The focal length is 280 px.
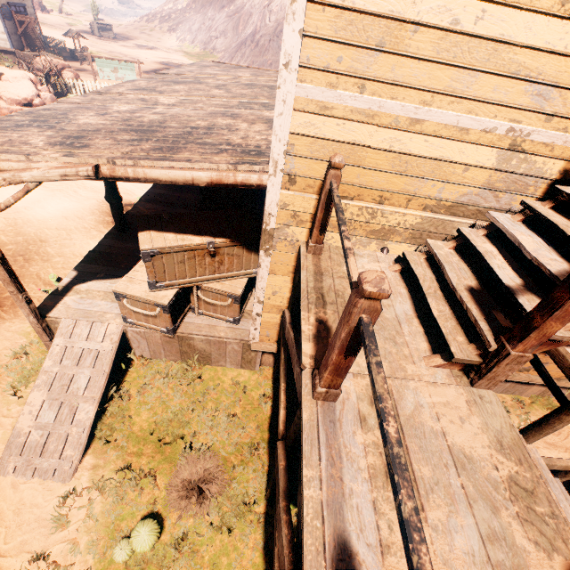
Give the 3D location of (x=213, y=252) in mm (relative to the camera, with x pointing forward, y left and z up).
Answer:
(4645, 1168, 530)

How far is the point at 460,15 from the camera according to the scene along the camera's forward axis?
2.36 m

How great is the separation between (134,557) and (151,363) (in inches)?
115

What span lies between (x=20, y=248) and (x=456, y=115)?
1010 cm

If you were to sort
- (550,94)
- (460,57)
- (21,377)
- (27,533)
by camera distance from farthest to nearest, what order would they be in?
(21,377)
(27,533)
(550,94)
(460,57)

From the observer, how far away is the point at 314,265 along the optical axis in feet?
11.2

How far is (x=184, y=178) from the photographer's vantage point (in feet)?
11.0

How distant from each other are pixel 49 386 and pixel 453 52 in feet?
22.6

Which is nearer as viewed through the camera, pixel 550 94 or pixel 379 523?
pixel 379 523

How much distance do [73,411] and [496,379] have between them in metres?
5.76

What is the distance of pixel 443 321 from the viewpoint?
8.74 ft

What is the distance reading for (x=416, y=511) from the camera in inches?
36.3

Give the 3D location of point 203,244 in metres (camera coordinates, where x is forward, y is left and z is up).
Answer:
(4.54, 1.30, 0.64)

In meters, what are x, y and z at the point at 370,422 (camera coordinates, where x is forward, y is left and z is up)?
(2.10, -0.63, -1.01)

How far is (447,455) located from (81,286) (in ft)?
21.5

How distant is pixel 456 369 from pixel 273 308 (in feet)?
9.25

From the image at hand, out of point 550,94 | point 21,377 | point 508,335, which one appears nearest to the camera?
point 508,335

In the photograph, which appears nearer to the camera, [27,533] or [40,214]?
[27,533]

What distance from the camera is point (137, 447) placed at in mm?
4684

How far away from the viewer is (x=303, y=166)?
3.22m

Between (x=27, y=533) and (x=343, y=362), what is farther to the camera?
(x=27, y=533)

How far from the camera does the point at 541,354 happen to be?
531cm

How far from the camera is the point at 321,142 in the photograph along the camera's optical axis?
304 cm
